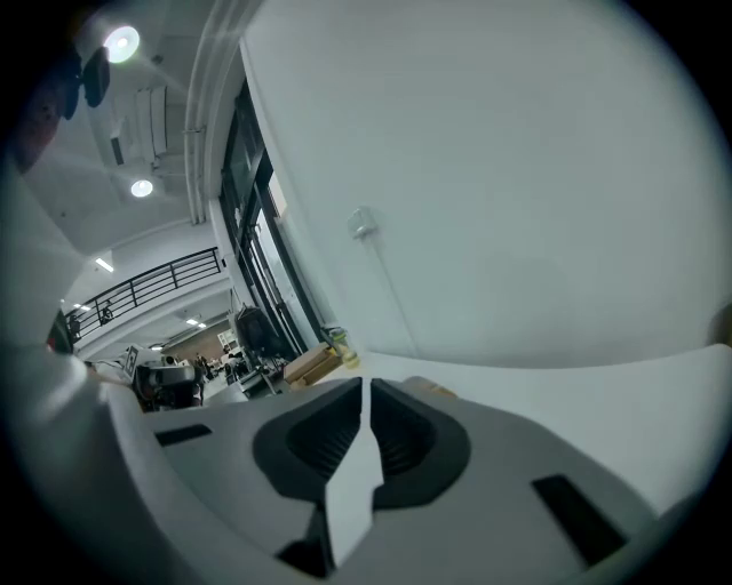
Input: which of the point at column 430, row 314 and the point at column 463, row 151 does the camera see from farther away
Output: the point at column 430, row 314
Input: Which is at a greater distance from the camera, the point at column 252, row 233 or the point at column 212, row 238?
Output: the point at column 212, row 238
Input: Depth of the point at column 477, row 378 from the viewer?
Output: 13.7 inches
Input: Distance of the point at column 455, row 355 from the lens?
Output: 20.7 inches
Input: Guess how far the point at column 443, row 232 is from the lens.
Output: 16.7 inches
